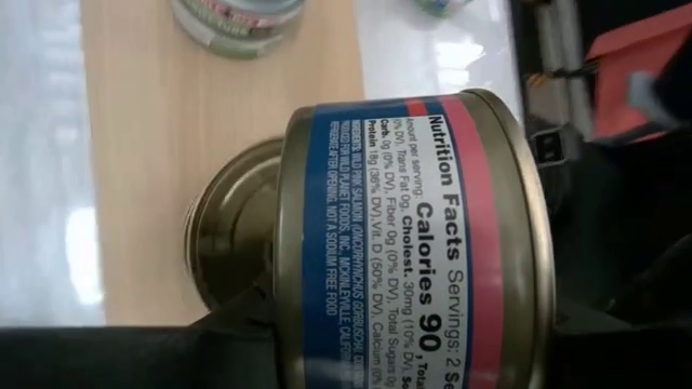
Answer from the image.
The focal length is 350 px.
Query: When you look at this photo, can you tell me which of the two, the spot at 473,113 or the spot at 164,94, is positioned farther away from the camera that took it?
Result: spot at 164,94
Query: Estimate depth: the spot at 314,179. (Unit: cm) Leave out the unit.
Result: 6.4
Query: Would you say the spot at 220,238 lies more than 20 cm from where the camera is?
Result: no
Query: Please report the distance between the lens and the spot at 516,178. (Unit: cm) Leave out the unit.
Result: 6.1
Query: How much distance separates the camera from the spot at 187,293? (Unit: cm) Leave out the unit.
Result: 22.7
